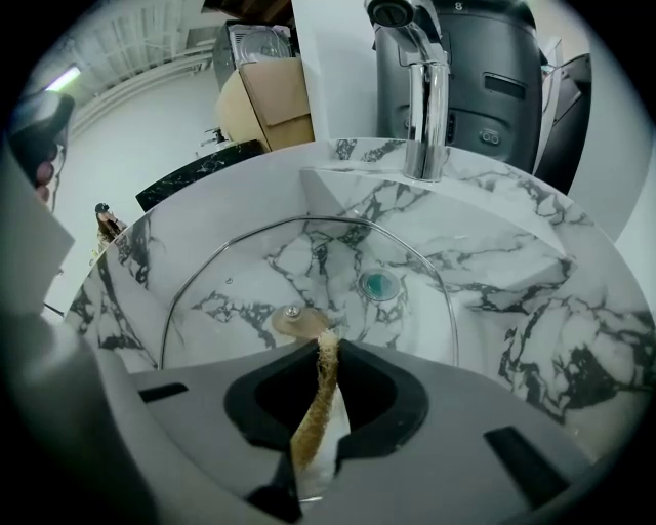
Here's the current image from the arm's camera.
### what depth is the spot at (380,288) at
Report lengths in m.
approximately 0.211 meters

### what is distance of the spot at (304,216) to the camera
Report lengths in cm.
approximately 30.8 centimeters

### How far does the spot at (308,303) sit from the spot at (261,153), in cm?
approximately 66.9 centimeters

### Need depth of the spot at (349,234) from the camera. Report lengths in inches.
approximately 10.5 inches

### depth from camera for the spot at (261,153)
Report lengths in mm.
approximately 541 millimeters

